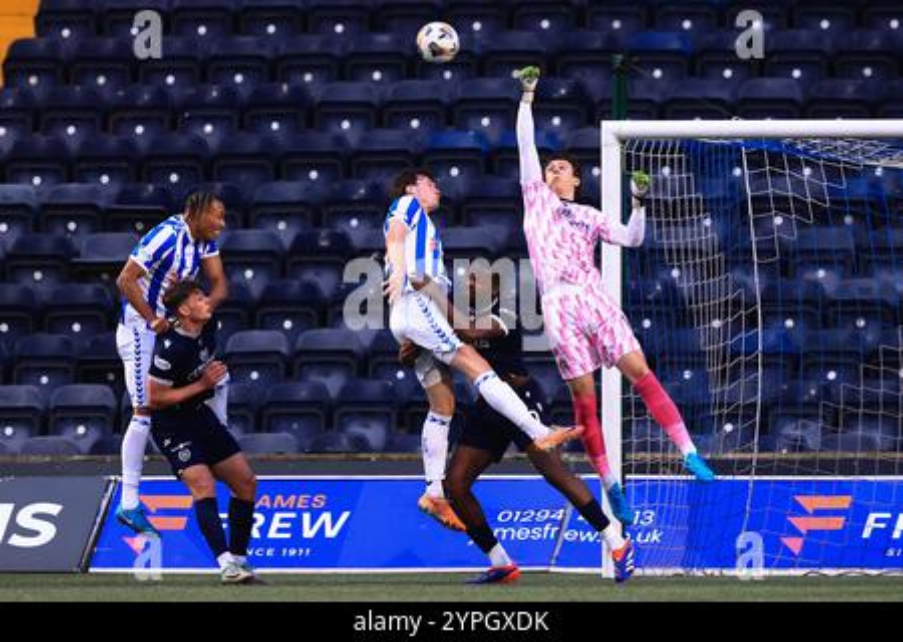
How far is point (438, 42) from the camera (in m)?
15.664
